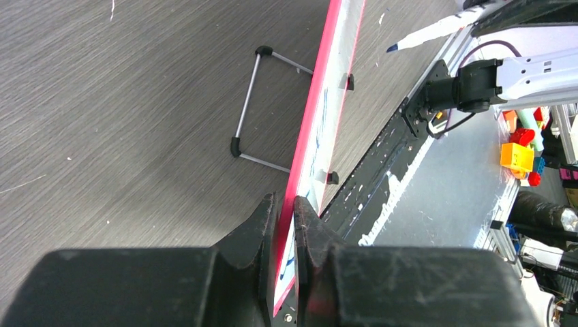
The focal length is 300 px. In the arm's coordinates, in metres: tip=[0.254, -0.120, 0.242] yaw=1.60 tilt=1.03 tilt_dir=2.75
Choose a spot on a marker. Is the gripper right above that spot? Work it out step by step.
Marker: at (464, 18)
Going straight down, the gripper lands at: (174, 184)
Gap right in the image ≈ 0.105 m
Gap up in the image ≈ 0.107 m
Image right, in the arm's axes = (cos(yaw), sin(yaw)) = (cos(1.60), sin(1.60)) = (-0.029, 1.000)
Image up, in the arm's axes = (-sin(yaw), cos(yaw)) = (-1.000, -0.029)
Move = gap right × image right + gap up × image up = 0.105 × (-0.029, 1.000) + 0.107 × (-1.000, -0.029) = (-0.110, 0.102) m
New position = tip + move = (0.254, -0.120) + (-0.110, 0.102) = (0.144, -0.018) m
Length of the move = √((-0.110)² + 0.102²) = 0.150 m
Lined up (within 0.02 m)? 0.150 ≥ 0.02, so no
